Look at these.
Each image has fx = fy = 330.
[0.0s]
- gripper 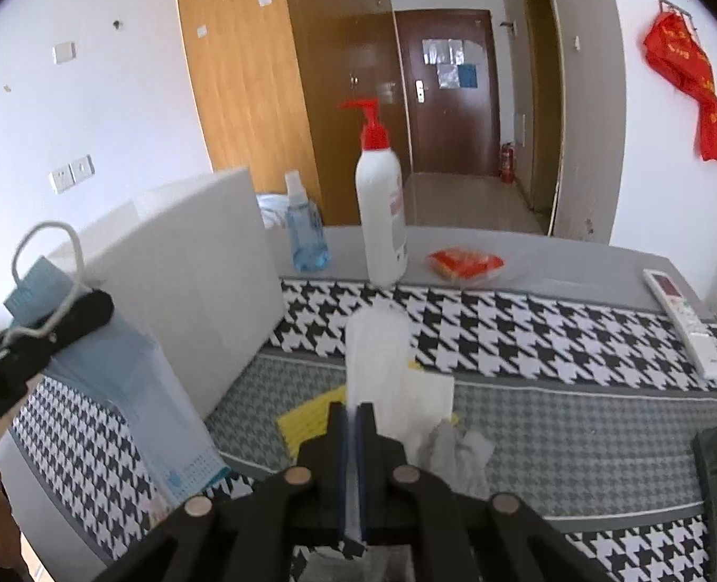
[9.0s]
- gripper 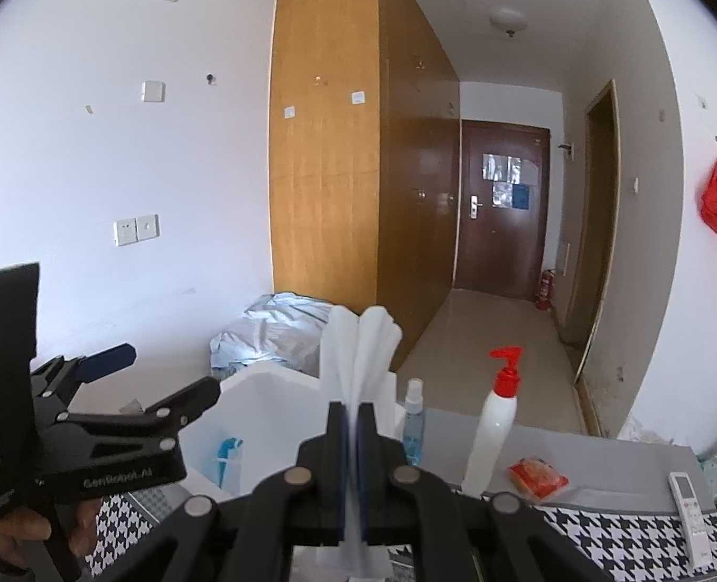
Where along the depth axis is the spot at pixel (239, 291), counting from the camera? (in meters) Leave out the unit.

1.474

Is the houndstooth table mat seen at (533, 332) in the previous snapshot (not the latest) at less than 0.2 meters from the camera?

No.

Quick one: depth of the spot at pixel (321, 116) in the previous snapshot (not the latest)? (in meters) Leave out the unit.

1.368

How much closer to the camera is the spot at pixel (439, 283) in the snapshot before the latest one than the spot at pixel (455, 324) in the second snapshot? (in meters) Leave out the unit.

2.415

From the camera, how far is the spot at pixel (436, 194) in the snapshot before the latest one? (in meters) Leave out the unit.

2.913

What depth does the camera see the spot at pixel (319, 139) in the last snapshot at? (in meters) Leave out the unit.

1.375

